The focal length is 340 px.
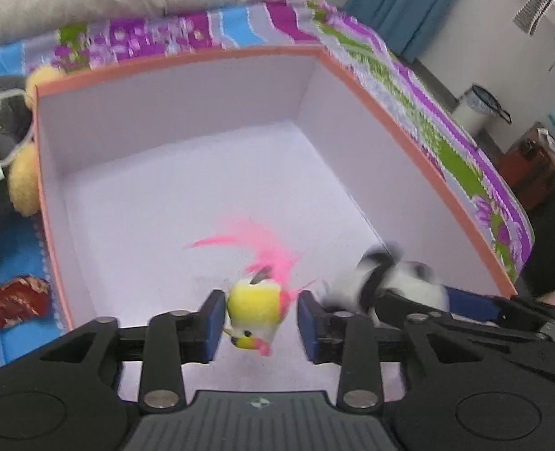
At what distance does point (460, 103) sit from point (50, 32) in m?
1.981

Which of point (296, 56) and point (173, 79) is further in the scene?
point (296, 56)

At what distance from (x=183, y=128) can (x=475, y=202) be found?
1.472 feet

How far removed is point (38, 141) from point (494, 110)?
205.4 cm

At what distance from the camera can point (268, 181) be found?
0.372 meters

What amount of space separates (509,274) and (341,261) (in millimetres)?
335

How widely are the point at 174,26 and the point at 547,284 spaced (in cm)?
166.1

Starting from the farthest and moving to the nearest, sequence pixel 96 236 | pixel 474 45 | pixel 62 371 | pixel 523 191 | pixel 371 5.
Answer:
pixel 371 5, pixel 474 45, pixel 523 191, pixel 96 236, pixel 62 371

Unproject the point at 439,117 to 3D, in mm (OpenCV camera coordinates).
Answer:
(322, -211, 591)

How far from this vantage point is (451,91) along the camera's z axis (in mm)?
1879

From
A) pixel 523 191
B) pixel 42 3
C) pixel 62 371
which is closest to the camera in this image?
pixel 62 371

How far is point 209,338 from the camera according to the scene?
99 millimetres

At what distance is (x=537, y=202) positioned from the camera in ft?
3.968

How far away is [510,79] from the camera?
4.960 feet

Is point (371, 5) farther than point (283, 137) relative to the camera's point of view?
Yes

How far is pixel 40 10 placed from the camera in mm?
318

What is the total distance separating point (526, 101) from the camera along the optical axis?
149.0cm

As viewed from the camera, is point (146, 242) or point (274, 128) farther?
point (274, 128)

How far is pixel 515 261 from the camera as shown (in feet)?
1.557

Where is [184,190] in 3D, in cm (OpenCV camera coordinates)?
(-9.4, -3.6, 33.3)

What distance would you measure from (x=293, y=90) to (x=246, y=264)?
0.214 metres

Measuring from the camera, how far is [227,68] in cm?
30.7

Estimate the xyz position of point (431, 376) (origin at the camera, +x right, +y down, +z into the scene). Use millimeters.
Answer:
(35, 34, 65)
